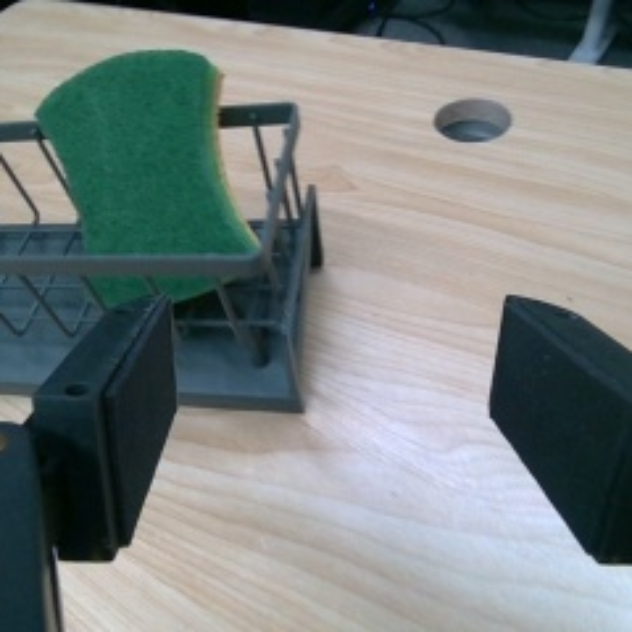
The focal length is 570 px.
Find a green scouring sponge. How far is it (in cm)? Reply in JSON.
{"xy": [127, 117], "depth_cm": 22.8}
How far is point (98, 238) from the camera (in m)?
0.236
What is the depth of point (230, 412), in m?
0.274
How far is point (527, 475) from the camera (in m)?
0.234
